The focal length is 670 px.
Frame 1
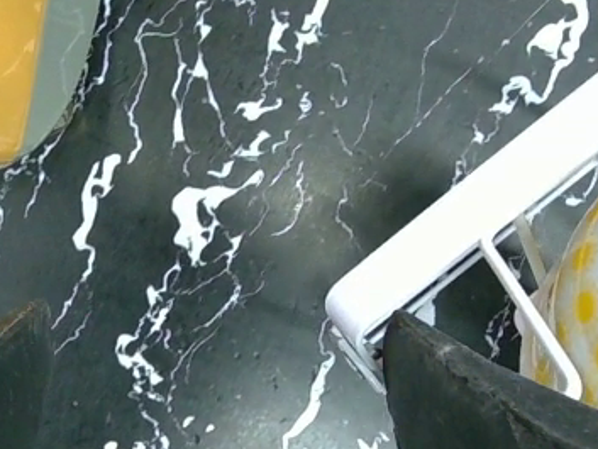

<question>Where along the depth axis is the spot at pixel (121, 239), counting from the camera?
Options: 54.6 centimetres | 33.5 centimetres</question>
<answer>33.5 centimetres</answer>
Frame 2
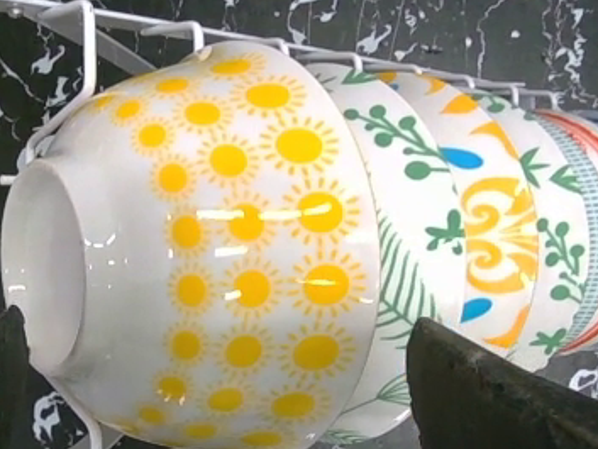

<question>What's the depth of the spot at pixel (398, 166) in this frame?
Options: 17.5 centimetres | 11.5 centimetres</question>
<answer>17.5 centimetres</answer>
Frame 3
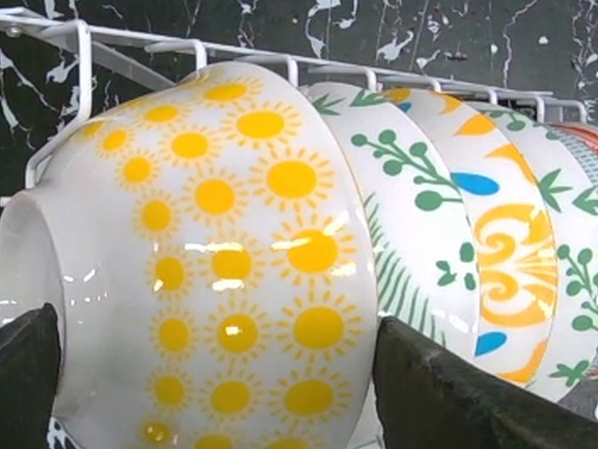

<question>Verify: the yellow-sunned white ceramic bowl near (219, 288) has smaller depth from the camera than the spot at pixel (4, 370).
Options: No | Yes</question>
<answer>No</answer>
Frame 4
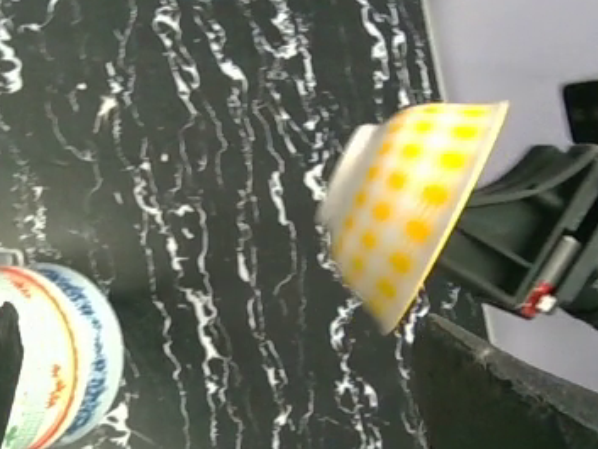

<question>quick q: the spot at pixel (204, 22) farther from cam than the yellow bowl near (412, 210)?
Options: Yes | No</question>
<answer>Yes</answer>
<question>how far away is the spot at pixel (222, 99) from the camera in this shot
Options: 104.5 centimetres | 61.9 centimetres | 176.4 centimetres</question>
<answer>61.9 centimetres</answer>
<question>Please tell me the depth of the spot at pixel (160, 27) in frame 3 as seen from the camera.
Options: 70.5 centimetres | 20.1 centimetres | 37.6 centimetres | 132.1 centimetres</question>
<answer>37.6 centimetres</answer>
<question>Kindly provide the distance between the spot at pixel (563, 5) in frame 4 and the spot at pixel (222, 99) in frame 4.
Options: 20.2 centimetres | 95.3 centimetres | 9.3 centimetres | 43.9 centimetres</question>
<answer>43.9 centimetres</answer>
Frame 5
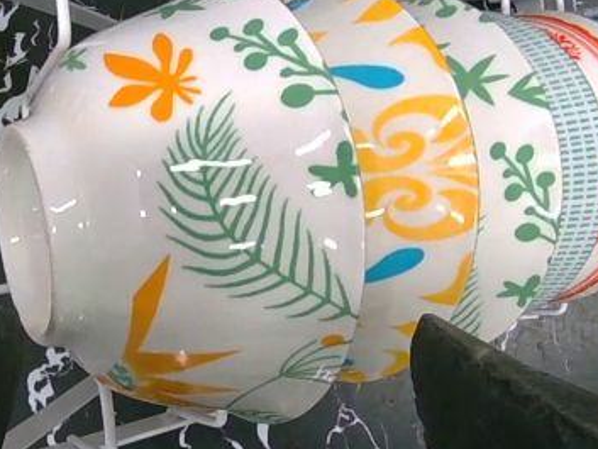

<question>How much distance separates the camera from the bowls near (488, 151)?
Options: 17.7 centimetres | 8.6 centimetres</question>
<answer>17.7 centimetres</answer>
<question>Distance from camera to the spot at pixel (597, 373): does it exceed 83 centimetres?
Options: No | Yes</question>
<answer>No</answer>
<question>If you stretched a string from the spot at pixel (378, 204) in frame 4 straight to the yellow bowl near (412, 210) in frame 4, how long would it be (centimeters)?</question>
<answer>1.7 centimetres.</answer>
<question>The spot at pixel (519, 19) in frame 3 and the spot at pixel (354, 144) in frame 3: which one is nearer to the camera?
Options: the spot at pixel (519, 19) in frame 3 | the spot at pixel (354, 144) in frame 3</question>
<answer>the spot at pixel (354, 144) in frame 3</answer>
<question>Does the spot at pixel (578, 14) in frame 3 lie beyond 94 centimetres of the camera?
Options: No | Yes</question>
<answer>No</answer>
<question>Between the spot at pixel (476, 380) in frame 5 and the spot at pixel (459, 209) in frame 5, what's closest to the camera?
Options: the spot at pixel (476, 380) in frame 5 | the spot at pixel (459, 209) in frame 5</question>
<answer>the spot at pixel (476, 380) in frame 5</answer>
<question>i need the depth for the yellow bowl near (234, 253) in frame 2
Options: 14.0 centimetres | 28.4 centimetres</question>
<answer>14.0 centimetres</answer>
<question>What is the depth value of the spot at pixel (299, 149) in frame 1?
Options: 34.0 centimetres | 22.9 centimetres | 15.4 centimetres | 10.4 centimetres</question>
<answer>34.0 centimetres</answer>
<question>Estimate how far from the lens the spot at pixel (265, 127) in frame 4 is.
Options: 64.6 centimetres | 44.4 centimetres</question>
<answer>64.6 centimetres</answer>
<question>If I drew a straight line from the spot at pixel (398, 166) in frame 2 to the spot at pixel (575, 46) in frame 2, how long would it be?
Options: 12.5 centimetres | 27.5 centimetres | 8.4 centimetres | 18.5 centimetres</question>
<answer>27.5 centimetres</answer>
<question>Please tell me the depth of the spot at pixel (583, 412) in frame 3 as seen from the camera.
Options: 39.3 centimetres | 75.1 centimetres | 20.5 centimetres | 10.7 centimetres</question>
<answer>39.3 centimetres</answer>
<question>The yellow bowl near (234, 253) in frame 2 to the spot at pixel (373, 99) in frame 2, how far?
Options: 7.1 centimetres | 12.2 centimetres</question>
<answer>7.1 centimetres</answer>
